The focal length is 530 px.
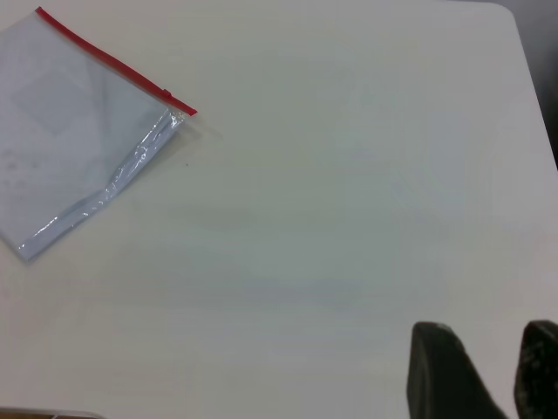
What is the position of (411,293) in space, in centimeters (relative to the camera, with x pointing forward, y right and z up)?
(48.7, 12.5, -7.3)

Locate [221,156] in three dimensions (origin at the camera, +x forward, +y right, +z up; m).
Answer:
(0.577, -0.057, 0.062)

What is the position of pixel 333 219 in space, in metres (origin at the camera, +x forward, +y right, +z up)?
(0.530, 0.059, -0.006)

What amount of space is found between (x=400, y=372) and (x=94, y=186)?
1.149ft

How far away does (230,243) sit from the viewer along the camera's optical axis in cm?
51.8

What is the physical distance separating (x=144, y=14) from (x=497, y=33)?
0.45m

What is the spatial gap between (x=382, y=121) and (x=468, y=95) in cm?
10.9

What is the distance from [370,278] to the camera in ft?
1.63

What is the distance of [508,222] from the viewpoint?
0.53 metres

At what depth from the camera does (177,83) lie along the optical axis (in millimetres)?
631

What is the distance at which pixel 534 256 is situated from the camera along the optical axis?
0.51m

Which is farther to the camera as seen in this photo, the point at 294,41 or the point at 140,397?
the point at 294,41

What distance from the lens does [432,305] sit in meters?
0.48

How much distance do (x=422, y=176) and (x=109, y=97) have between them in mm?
363

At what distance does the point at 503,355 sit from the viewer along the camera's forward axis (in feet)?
1.49

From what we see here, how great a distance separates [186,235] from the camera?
20.71 inches

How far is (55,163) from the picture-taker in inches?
22.38

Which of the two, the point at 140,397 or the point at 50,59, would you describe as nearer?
the point at 140,397

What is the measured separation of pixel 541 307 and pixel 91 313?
16.10 inches

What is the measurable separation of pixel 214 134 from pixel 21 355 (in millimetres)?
291
